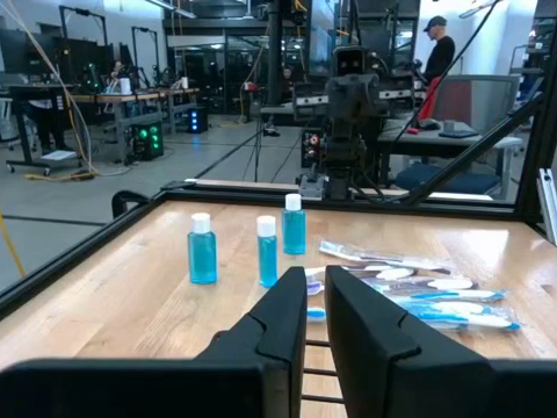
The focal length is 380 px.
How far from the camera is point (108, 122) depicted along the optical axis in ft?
16.87

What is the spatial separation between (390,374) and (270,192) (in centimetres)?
76.5

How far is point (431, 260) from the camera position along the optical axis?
53.8cm

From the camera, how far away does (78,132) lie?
4664mm

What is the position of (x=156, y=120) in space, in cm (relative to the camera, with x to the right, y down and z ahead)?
(-166.6, -120.8, 511.8)

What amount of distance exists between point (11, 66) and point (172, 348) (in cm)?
483.1

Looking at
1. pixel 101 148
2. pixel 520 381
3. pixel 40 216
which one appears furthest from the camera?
pixel 101 148

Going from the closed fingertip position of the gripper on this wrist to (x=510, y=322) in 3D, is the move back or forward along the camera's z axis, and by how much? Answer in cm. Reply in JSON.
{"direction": "forward", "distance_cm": 29.3}

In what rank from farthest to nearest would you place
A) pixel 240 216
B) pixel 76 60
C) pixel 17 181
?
pixel 76 60, pixel 17 181, pixel 240 216

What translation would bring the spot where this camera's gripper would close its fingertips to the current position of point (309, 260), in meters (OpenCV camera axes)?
(0.035, 0.055, 0.440)

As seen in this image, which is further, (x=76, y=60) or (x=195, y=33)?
(x=195, y=33)

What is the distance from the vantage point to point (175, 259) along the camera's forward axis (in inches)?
21.54

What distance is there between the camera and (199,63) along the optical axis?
560.3 cm

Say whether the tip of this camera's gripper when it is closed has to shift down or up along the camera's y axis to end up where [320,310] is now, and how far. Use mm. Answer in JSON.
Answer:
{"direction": "down", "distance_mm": 91}

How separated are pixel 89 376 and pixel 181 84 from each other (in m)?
5.92

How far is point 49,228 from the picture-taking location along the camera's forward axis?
2886 millimetres

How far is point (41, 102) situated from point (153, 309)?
16.715 feet

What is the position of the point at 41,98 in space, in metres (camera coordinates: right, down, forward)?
(-2.678, -1.251, 4.215)

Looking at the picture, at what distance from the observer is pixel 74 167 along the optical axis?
4516mm

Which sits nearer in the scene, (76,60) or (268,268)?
(268,268)

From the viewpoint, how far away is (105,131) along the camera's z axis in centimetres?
507.1

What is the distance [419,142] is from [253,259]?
933mm

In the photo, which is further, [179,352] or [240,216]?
[240,216]

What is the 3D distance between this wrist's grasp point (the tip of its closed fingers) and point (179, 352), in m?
0.30

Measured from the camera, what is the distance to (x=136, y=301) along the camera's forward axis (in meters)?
0.44

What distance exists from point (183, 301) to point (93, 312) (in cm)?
10.0

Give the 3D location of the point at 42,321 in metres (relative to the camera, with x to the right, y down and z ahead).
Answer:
(-0.256, 0.121, 0.403)
